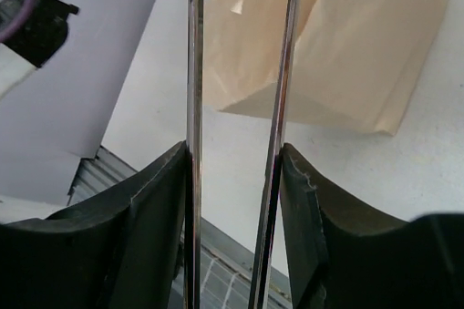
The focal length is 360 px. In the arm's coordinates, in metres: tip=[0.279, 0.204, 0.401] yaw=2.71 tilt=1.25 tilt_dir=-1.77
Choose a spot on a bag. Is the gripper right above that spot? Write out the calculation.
Bag: at (374, 6)
Going straight down, the gripper lands at: (416, 195)
Error right in the image ~ 0.018 m (measured in the arm's xy plane; from this camera angle, the point appears left of the landing spot)
Error up in the image ~ 0.164 m
Image right, in the arm's axes = (cos(yaw), sin(yaw)) = (cos(2.71), sin(2.71)) = (-0.908, 0.418)
Image up, in the arm's axes = (-sin(yaw), cos(yaw)) = (-0.418, -0.908)
Move = error right * image right + error up * image up = 0.018 * (-0.908, 0.418) + 0.164 * (-0.418, -0.908) = (-0.085, -0.141) m
Target = tip + move = (0.279, 0.204) + (-0.085, -0.141) = (0.194, 0.063) m
Length of the move = sqrt((-0.085)**2 + (-0.141)**2) = 0.165 m
Lined up (within 0.02 m)? 0.165 >= 0.02, so no
